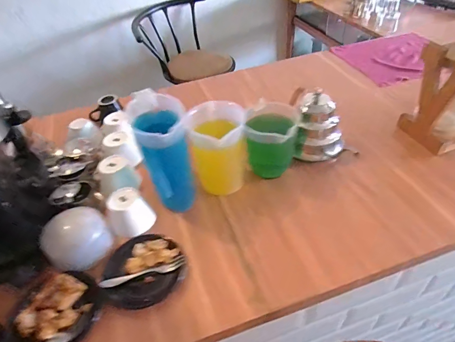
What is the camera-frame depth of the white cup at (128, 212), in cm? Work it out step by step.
Opposite edges: (112, 192), (145, 233)
Real span across the line of sight ≈ 10.3 cm
Apparent span = √((145 − 112)² + (233 − 192)²) = 53 px
Focal length ≈ 320 px
Depth = focal length × real span / apparent span = 320 × 10.3 / 53 = 62.2 cm
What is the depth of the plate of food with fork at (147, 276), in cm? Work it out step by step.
Opposite edges: (103, 271), (183, 271)
Real span across the line of sight ≈ 14.0 cm
Apparent span = 183 − 103 = 80 px
Depth = focal length × real span / apparent span = 320 × 14.0 / 80 = 56.0 cm
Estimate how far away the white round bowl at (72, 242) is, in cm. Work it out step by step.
Opposite edges: (39, 239), (114, 239)
Real span across the line of sight ≈ 14.0 cm
Apparent span = 114 − 39 = 75 px
Depth = focal length × real span / apparent span = 320 × 14.0 / 75 = 59.7 cm
